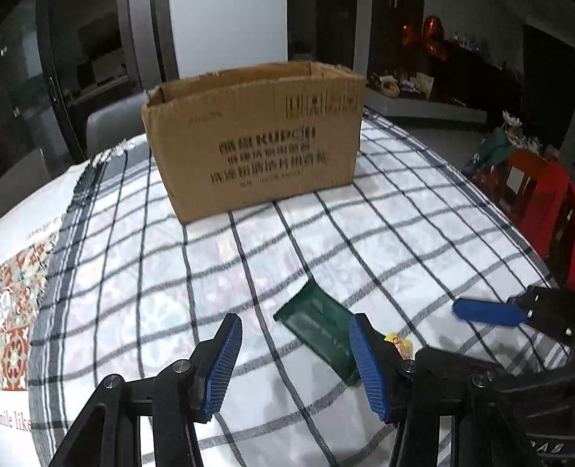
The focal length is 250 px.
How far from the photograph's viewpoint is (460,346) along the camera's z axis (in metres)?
0.17

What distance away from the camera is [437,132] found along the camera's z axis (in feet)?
7.58

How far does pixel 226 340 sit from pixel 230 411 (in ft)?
0.36

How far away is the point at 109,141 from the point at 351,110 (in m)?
0.65

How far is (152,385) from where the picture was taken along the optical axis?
0.218 feet

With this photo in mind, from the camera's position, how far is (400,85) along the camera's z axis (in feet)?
6.37

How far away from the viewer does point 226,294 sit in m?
0.23

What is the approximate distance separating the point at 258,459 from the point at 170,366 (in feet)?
0.42

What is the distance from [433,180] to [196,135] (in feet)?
1.15

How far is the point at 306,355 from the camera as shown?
7.26 inches

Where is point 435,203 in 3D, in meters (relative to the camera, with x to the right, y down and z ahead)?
(0.212, -0.048, 0.314)

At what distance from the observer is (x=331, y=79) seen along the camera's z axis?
0.22 meters

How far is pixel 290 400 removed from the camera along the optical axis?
0.16 meters

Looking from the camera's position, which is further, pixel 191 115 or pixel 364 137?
pixel 364 137

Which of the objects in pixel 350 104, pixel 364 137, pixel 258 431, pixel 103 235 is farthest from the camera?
pixel 364 137

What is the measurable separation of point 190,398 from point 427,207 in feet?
1.13

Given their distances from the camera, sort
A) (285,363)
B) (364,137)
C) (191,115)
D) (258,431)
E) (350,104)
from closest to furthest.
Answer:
(258,431) → (285,363) → (191,115) → (350,104) → (364,137)

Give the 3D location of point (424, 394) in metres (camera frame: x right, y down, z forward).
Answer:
(0.042, 0.048, 0.056)

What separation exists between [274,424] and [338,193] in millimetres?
277

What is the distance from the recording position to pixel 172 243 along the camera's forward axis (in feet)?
0.90

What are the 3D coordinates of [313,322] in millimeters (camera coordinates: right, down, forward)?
(21, 72, 194)

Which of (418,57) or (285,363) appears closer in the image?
(285,363)

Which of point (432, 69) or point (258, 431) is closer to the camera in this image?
point (258, 431)
